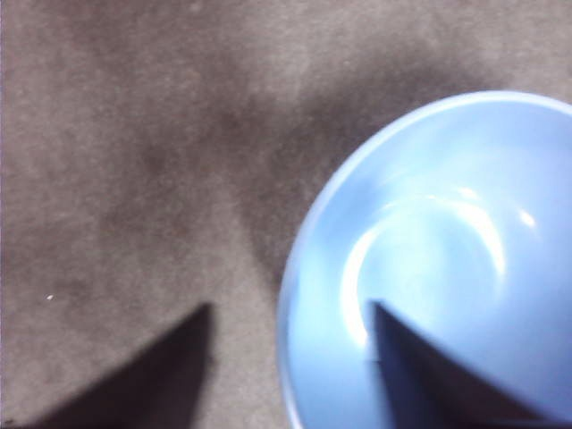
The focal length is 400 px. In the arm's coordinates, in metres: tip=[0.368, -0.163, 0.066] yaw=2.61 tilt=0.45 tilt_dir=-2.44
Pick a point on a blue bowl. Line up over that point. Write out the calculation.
Blue bowl: at (441, 222)
Going straight down, the gripper lands at: (295, 312)
Offset right in the picture: about 0.062 m
Offset up in the picture: about 0.028 m
Picture right, in the arm's axes = (cos(yaw), sin(yaw)) = (cos(2.61), sin(2.61)) = (-0.862, 0.507)
Picture up, in the arm's axes = (-sin(yaw), cos(yaw)) = (-0.507, -0.862)
Move = offset right * picture right + offset up * picture up = 0.062 * (-0.862, 0.507) + 0.028 * (-0.507, -0.862) = (-0.068, 0.007) m
Goal = tip + move = (0.368, -0.163) + (-0.068, 0.007) = (0.300, -0.156) m
Distance to move = sqrt((-0.068)^2 + 0.007^2) = 0.068 m
Lined up before the move (within 0.02 m)? 0.068 >= 0.02, so no
